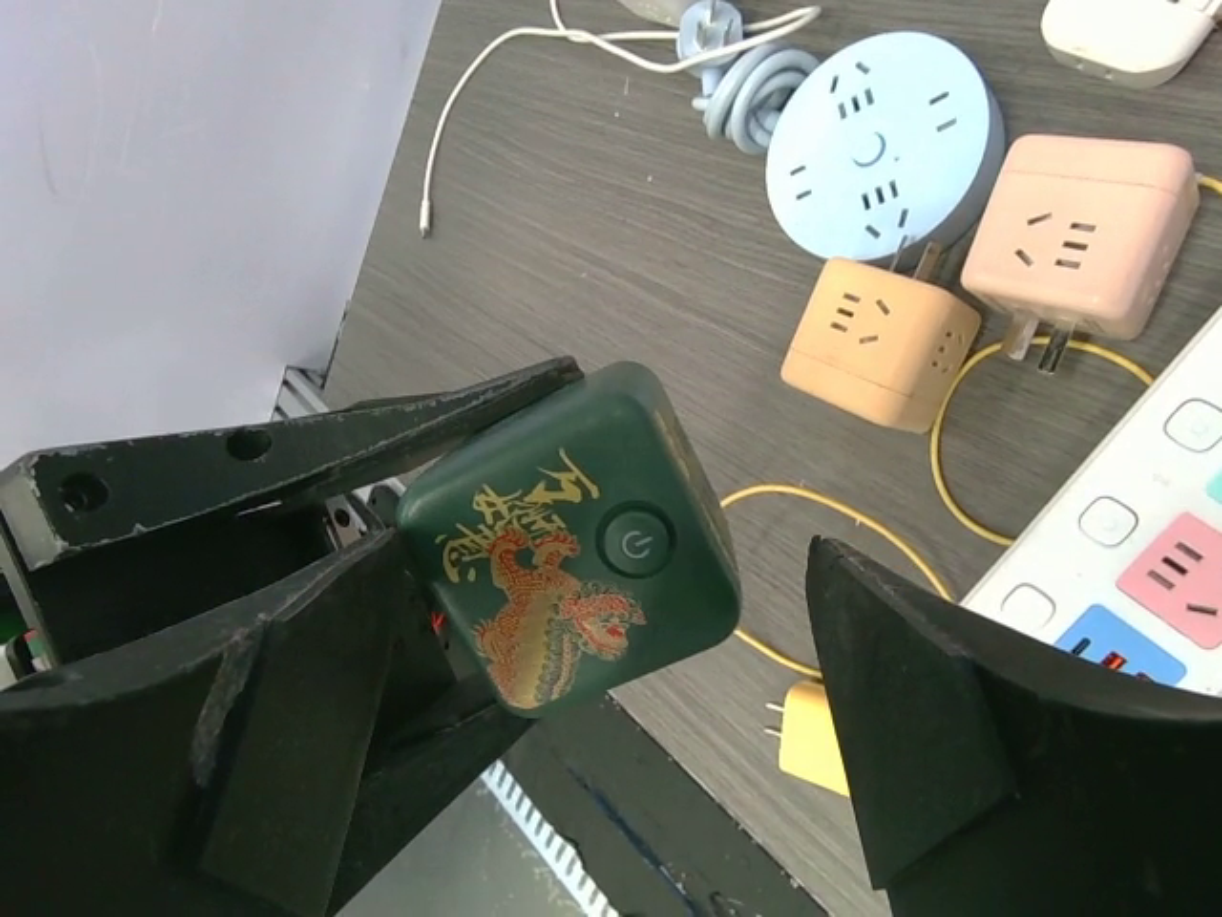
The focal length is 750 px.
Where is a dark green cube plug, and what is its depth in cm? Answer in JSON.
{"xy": [569, 533], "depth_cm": 14.6}
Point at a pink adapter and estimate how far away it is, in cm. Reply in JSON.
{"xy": [1089, 218], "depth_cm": 25.0}
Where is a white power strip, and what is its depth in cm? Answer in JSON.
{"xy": [1114, 574], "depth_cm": 25.9}
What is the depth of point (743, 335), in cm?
40.3
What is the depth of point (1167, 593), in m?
0.250
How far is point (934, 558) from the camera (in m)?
0.333
